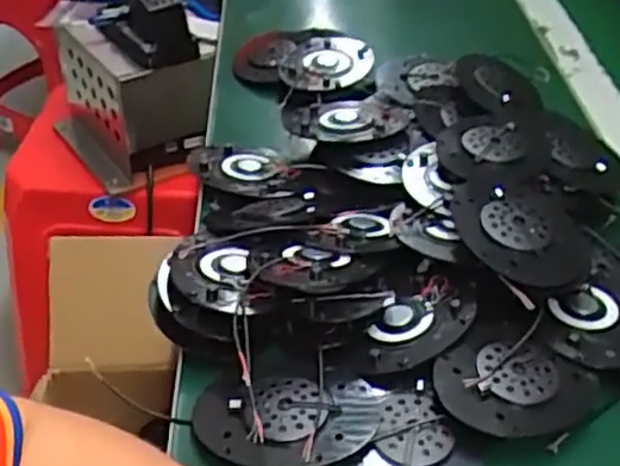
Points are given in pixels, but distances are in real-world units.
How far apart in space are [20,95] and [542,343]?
68.08 inches

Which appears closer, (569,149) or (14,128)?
(569,149)

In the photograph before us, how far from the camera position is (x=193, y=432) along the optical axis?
1.176 ft

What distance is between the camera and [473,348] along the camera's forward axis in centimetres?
37.8

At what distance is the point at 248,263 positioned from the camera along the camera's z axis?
40.5 centimetres

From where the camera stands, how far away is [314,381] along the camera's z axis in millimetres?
373

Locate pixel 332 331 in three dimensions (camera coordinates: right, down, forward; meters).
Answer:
(0.012, 0.051, 0.388)

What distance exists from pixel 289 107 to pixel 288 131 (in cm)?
2.0

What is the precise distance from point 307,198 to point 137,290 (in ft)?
1.686

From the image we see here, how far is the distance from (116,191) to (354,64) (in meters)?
0.431

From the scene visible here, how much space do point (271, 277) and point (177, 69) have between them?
53.7 centimetres

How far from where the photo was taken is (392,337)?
390 millimetres

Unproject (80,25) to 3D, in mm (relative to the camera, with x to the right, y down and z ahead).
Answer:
(-269, -243, 900)

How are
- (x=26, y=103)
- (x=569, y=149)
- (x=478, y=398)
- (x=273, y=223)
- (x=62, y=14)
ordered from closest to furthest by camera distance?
1. (x=478, y=398)
2. (x=273, y=223)
3. (x=569, y=149)
4. (x=62, y=14)
5. (x=26, y=103)

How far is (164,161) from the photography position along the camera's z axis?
92.9 centimetres

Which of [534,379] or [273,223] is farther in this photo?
[273,223]

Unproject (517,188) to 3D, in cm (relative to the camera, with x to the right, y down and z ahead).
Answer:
(12.0, -2.6, 43.5)

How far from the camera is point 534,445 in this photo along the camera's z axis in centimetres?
34.9

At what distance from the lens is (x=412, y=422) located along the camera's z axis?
354 millimetres

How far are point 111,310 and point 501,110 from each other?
1.957ft

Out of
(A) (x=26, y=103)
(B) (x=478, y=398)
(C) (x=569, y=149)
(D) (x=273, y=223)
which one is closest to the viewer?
(B) (x=478, y=398)

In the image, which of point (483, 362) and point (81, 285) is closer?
point (483, 362)

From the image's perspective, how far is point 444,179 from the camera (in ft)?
1.517
